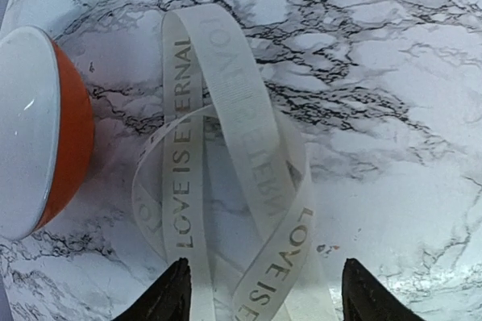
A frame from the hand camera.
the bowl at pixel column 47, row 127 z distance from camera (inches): 3.6
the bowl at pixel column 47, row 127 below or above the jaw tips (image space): above
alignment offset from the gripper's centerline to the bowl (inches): 3.7 to the left and 2.0 up
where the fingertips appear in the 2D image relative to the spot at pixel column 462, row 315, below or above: above
